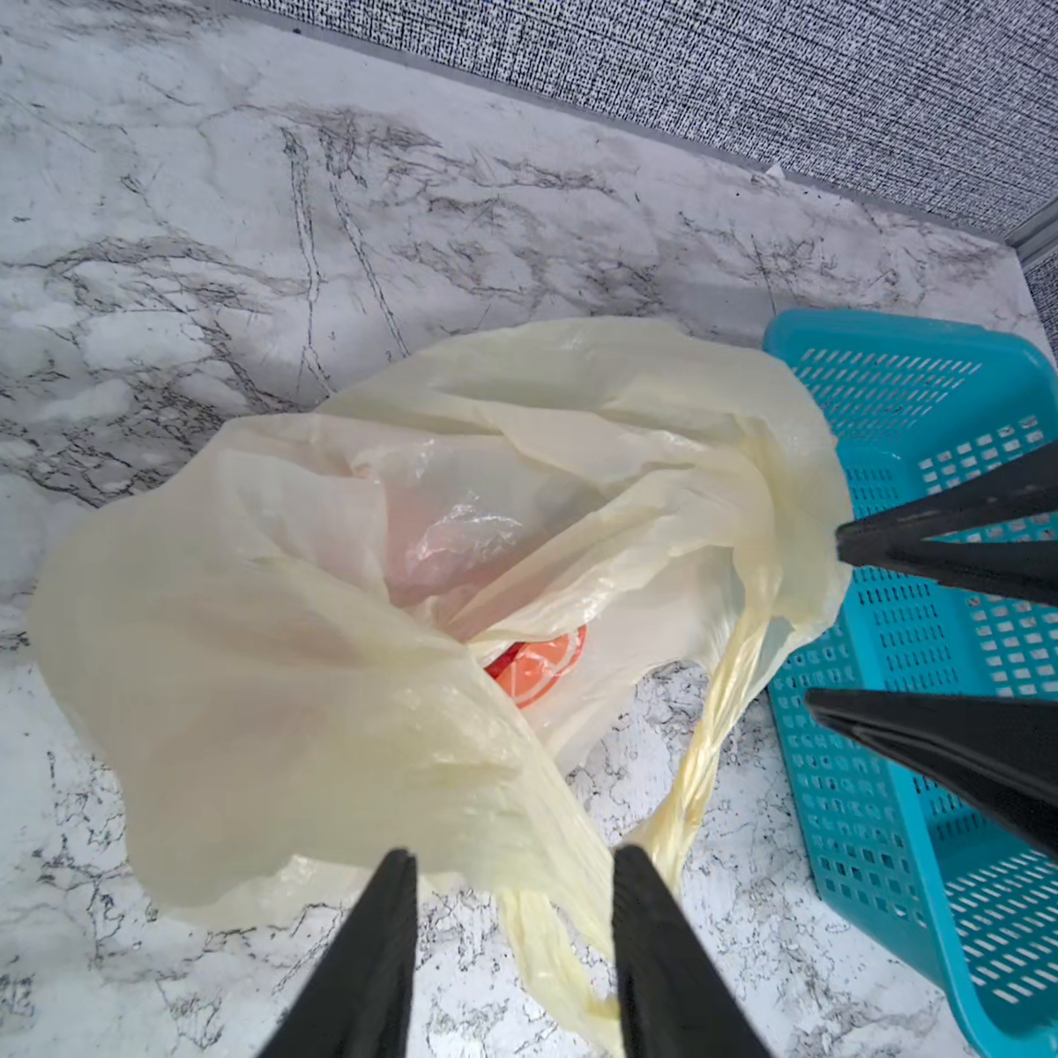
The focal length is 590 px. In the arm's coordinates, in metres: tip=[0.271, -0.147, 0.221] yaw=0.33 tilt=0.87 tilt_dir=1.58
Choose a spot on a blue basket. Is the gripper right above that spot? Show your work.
Blue basket: pixel (924, 871)
Where the gripper would land: (350, 803)
Error right in the image ≈ 0.232 m
Error up in the image ≈ -0.026 m
Image right, in the arm's axes = (cos(yaw), sin(yaw)) = (cos(0.33), sin(0.33)) = (0.946, 0.324)
Image up, in the arm's axes = (-sin(yaw), cos(yaw)) = (-0.324, 0.946)
Move = error right × image right + error up × image up = 0.232 × (0.946, 0.324) + (-0.026) × (-0.324, 0.946) = (0.228, 0.051) m
Goal = tip + move = (0.271, -0.147) + (0.228, 0.051) = (0.499, -0.096) m
Distance to move = √(0.228² + 0.051²) = 0.234 m
Lined up (within 0.02 m)? 0.234 ≥ 0.02, so no
